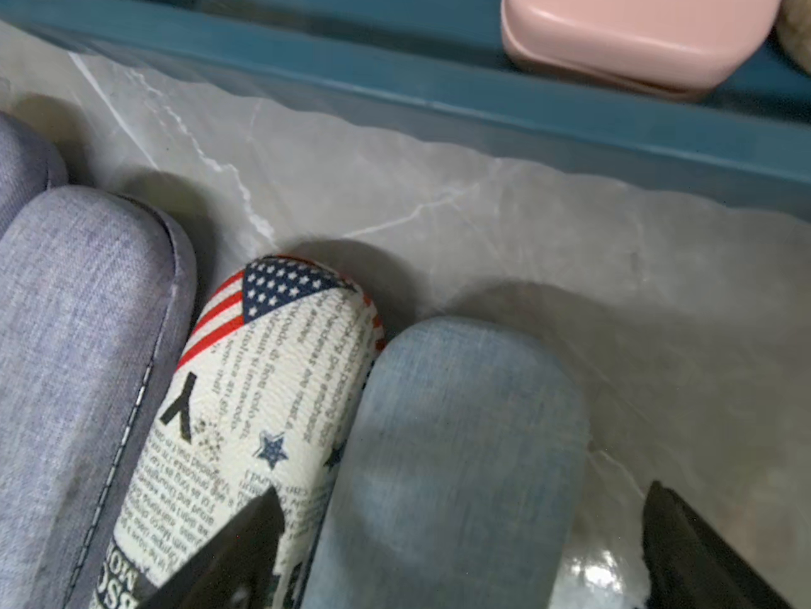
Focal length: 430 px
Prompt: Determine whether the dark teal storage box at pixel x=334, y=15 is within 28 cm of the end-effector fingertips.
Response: Yes.

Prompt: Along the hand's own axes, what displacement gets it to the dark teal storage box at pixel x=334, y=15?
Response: Left 4.4 cm, up 9.9 cm, forward 11.3 cm.

